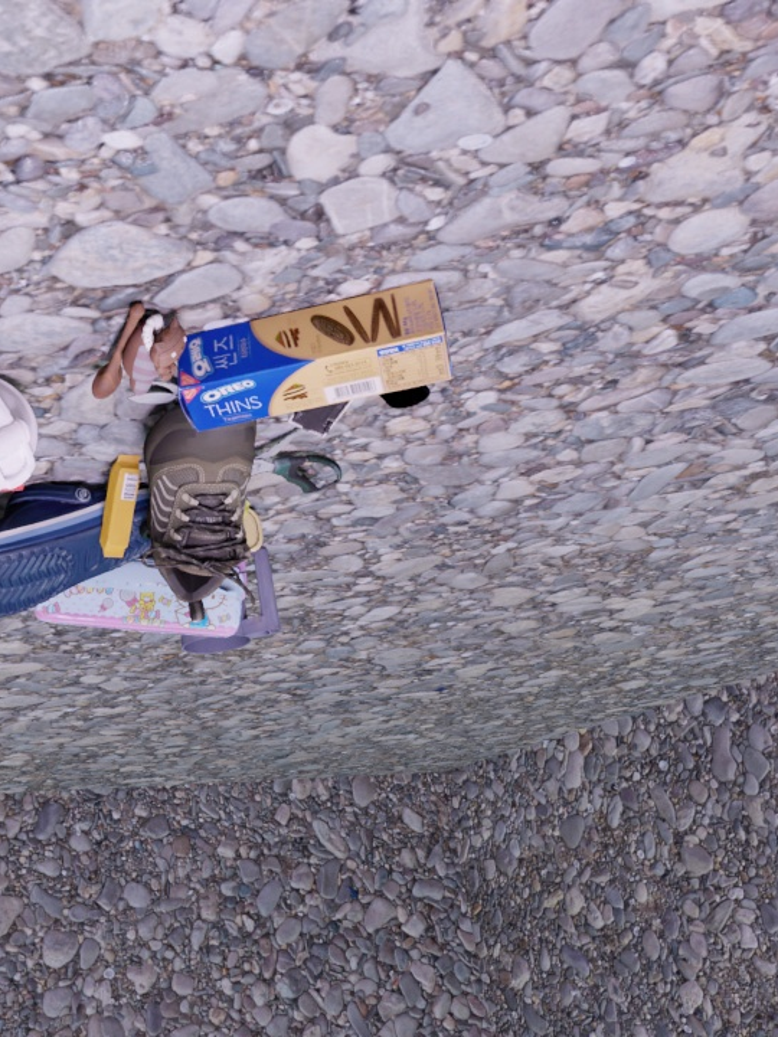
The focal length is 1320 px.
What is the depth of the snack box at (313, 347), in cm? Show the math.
Opposite edges: (178, 390), (445, 329)
Physical size across the view: about 20.9 cm
Size in the image = sqrt((445 - 178)^2 + (390 - 329)^2) = 274 px
Depth = focal length * physical size / size in the image = 1320 * 20.9 / 274 = 100.7 cm
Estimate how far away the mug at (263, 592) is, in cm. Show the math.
Opposite edges: (267, 551), (184, 650)
Physical size across the view: about 15.4 cm
Size in the image = sqrt((267 - 184)^2 + (650 - 551)^2) = 129 px
Depth = focal length * physical size / size in the image = 1320 * 15.4 / 129 = 157.6 cm
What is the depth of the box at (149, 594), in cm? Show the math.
Opposite edges: (35, 607), (239, 627)
Physical size across the view: about 21.2 cm
Size in the image = sqrt((239 - 35)^2 + (627 - 607)^2) = 205 px
Depth = focal length * physical size / size in the image = 1320 * 21.2 / 205 = 136.5 cm
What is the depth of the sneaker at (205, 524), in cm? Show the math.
Opposite edges: (202, 431), (194, 619)
Physical size across the view: about 16.4 cm
Size in the image = sqrt((202 - 194)^2 + (619 - 431)^2) = 188 px
Depth = focal length * physical size / size in the image = 1320 * 16.4 / 188 = 115.1 cm
